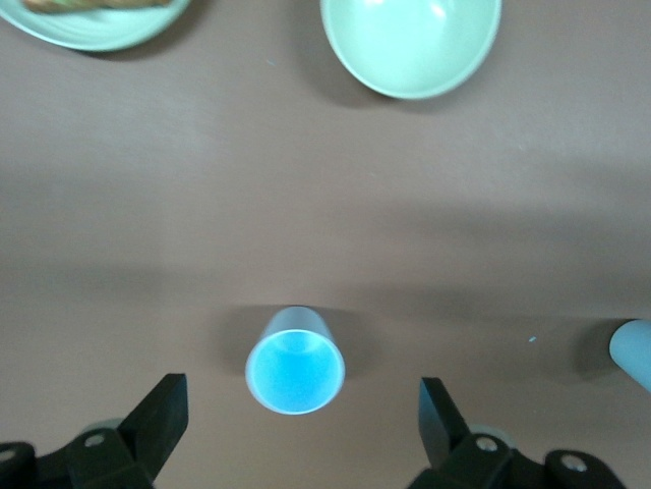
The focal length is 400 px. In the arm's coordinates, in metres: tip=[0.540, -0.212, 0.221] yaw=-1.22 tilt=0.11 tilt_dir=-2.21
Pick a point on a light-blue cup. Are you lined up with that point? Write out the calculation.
Light-blue cup: at (295, 364)
Spot straight below the gripper: (304, 271)
Gap right in the image ~ -0.011 m
Gap up in the image ~ -0.085 m
Image right, in the arm's axes = (cos(yaw), sin(yaw)) = (cos(-1.22), sin(-1.22)) = (0.344, -0.939)
Image up, in the arm's axes = (-sin(yaw), cos(yaw)) = (0.939, 0.344)
Move = gap right * image right + gap up * image up = -0.011 * (0.344, -0.939) + (-0.085) * (0.939, 0.344) = (-0.084, -0.019) m
Goal = tip + move = (0.540, -0.212) + (-0.084, -0.019) = (0.456, -0.231) m
Length of the move = sqrt((-0.084)**2 + (-0.019)**2) = 0.086 m
Lined up (within 0.02 m)? 0.086 >= 0.02, so no
